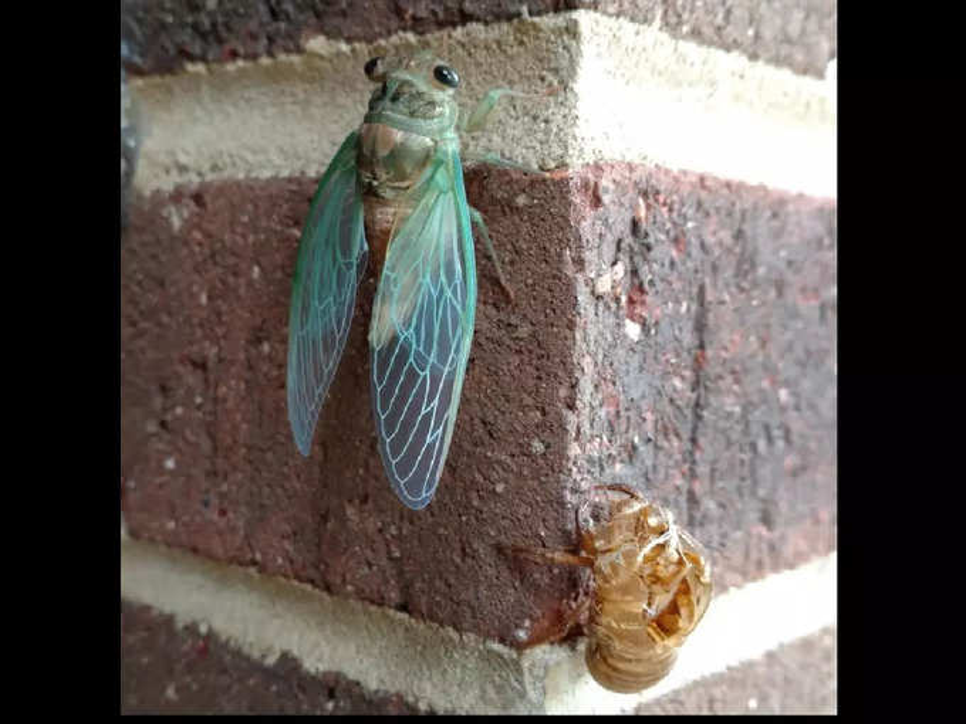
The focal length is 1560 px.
I'd like to know the width of the green cicada at column 411, row 270. -> 26 mm
how long is the green cicada at column 411, row 270 -> 55 mm
In the actual world, the amber brown exuvia at column 635, row 589 is how far from the green cicada at column 411, row 270? -> 48 mm
